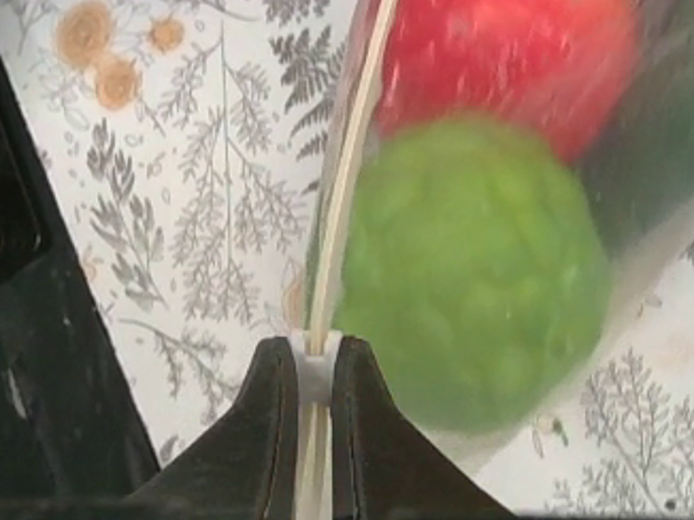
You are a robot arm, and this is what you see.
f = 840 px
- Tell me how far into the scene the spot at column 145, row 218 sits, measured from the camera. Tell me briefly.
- 0.435m.
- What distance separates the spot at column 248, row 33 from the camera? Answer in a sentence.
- The camera is 0.427m from the spot at column 248, row 33.
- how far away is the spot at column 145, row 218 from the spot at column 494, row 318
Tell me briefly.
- Roughly 0.296m.
